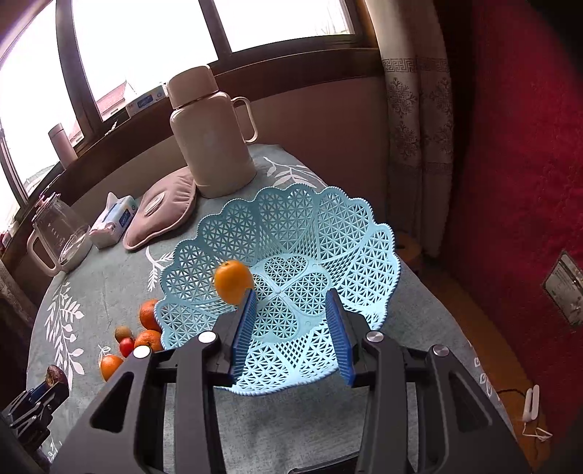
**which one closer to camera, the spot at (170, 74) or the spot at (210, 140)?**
the spot at (210, 140)

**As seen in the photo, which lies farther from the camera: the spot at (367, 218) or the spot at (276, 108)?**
the spot at (276, 108)

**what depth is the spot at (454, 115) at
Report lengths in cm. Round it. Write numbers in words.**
fifty-six centimetres

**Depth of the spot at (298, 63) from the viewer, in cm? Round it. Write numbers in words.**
fifty-three centimetres

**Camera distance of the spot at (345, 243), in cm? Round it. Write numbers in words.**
twenty-two centimetres

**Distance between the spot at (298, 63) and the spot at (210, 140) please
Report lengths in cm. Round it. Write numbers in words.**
forty-four centimetres

